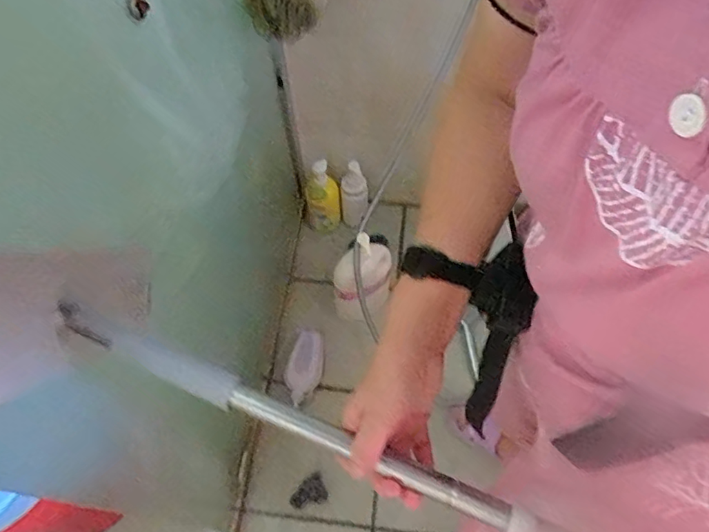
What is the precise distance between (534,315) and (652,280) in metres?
0.180

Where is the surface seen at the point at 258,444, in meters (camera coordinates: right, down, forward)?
(-0.221, 0.415, 1.185)

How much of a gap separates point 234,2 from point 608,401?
0.805 meters

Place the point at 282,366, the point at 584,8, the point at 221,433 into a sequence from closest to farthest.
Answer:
the point at 584,8 → the point at 221,433 → the point at 282,366

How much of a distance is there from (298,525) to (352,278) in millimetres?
564

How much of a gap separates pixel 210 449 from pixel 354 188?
74.8 centimetres

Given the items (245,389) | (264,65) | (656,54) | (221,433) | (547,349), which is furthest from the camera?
(221,433)

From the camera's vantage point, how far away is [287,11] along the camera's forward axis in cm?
88.2

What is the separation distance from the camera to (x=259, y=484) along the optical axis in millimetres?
1157

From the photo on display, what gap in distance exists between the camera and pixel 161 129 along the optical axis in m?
0.702

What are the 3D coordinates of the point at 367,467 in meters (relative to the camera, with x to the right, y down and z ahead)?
(0.010, 0.155, 0.394)

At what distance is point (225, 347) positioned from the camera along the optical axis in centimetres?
127.4

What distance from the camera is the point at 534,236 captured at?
376mm

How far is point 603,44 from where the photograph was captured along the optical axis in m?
0.210

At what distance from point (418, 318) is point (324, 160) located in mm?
994

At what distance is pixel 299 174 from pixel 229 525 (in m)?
0.842

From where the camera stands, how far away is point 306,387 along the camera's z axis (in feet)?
4.008

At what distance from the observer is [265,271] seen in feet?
4.359

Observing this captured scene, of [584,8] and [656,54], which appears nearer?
[656,54]

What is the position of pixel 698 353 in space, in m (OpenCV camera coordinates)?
(0.141, 0.036, 0.209)

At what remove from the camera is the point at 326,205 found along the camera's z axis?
55.10 inches

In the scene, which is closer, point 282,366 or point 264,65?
point 264,65

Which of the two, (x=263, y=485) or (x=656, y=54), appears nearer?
(x=656, y=54)
